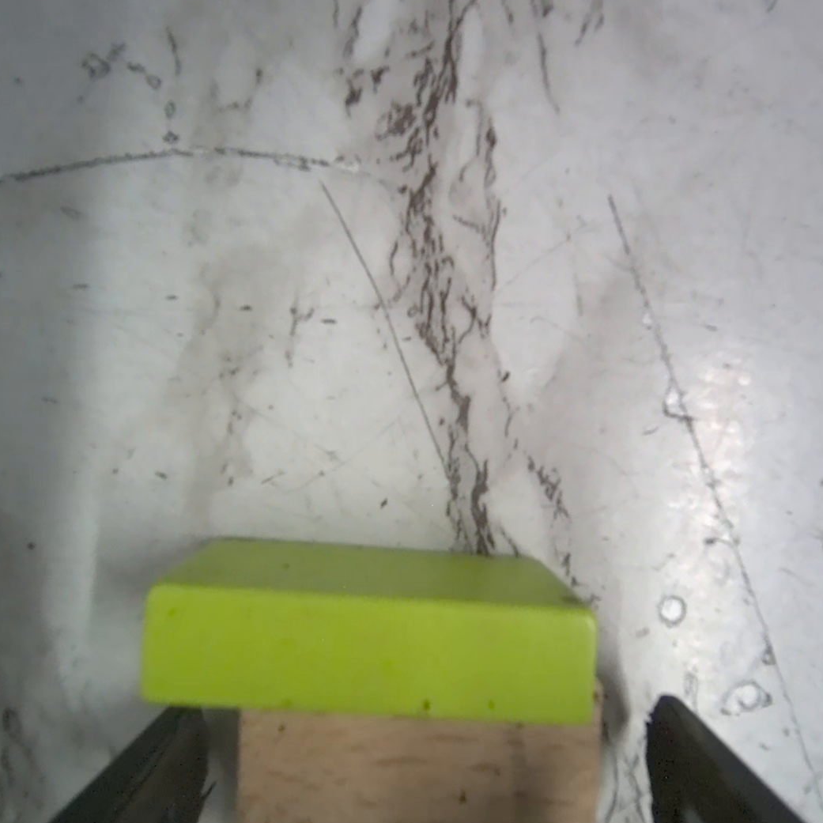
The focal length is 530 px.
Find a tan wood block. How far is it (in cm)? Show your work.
Pixel: (356, 791)
Edge pixels: (238, 782), (598, 782)
Span in the image = 598 − 238 = 360 px
Physical span ≈ 5.8 cm
Distance = focal length × physical span ÷ span in the image = 530 × 5.8 ÷ 360 = 8.5 cm
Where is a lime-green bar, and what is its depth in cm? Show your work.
Pixel: (299, 626)
Edge pixels: (147, 619), (595, 642)
Span in the image = √((595 − 147)² + (642 − 619)²) = 449 px
Physical span ≈ 5.9 cm
Distance = focal length × physical span ÷ span in the image = 530 × 5.9 ÷ 449 = 7.0 cm
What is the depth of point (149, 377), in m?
0.097
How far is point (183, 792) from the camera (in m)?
0.087
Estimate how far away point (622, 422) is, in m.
0.102
